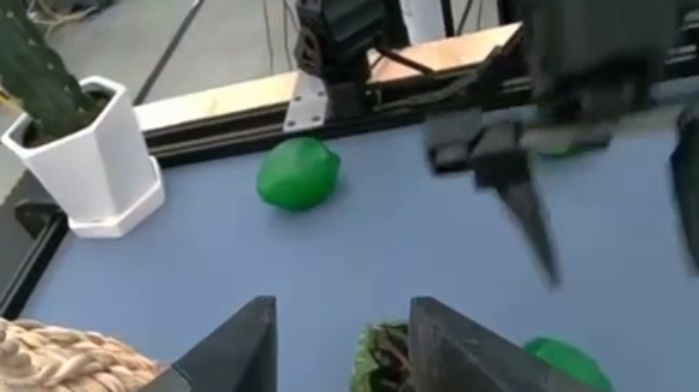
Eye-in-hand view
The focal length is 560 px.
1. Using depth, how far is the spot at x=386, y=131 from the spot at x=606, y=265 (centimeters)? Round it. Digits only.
28
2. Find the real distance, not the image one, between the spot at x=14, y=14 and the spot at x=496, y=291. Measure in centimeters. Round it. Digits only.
49
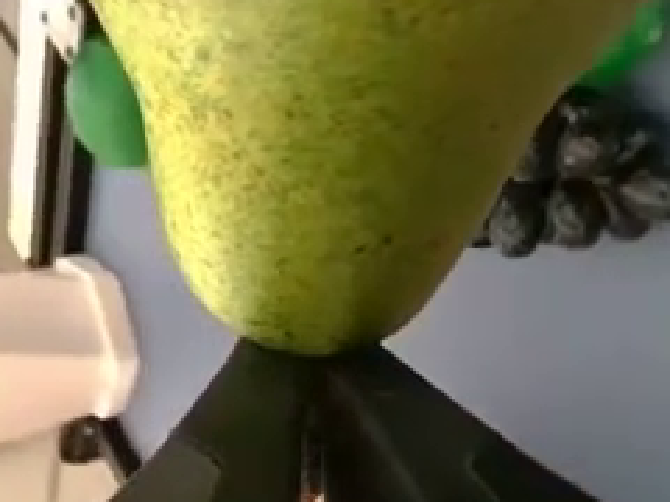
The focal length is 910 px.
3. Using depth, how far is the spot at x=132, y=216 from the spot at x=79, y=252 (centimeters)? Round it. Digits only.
12
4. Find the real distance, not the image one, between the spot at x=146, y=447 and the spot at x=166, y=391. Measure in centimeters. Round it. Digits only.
8
